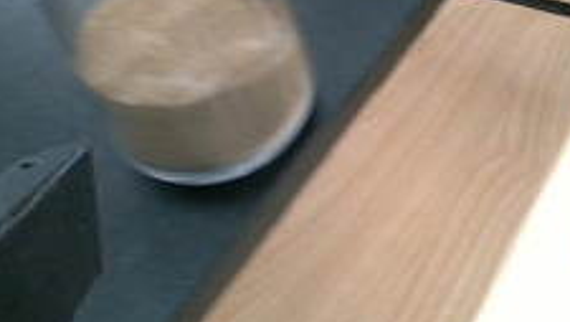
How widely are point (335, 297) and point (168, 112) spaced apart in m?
0.256

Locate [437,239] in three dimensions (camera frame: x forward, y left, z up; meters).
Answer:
(0.406, -0.111, -0.057)

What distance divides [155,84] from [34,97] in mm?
108

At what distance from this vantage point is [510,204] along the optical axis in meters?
0.409

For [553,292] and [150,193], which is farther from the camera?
[553,292]

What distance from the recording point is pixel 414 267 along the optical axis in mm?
397

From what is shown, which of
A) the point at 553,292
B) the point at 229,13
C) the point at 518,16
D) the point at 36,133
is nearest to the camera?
the point at 229,13

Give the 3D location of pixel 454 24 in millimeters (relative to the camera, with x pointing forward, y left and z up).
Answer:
(533, -167, 135)

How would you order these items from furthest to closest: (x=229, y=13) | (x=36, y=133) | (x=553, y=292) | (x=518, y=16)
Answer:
(x=518, y=16) → (x=553, y=292) → (x=36, y=133) → (x=229, y=13)

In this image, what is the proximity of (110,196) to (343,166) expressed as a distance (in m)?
0.276

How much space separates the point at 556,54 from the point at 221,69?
40.4cm

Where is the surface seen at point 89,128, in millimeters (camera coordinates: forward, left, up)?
(235, 84, 14)

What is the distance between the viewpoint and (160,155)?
0.196 m

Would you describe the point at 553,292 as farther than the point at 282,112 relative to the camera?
Yes

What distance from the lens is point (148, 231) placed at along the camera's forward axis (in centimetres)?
19.9

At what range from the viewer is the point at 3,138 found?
9.54 inches

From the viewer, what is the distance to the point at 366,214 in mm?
432

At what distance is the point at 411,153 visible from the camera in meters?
0.457

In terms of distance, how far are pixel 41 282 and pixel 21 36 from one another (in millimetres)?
247

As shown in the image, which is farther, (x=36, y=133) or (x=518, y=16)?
(x=518, y=16)

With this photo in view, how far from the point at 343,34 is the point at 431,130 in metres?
0.257

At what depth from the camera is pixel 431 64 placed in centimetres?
50.9

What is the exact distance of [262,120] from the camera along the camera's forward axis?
0.191m
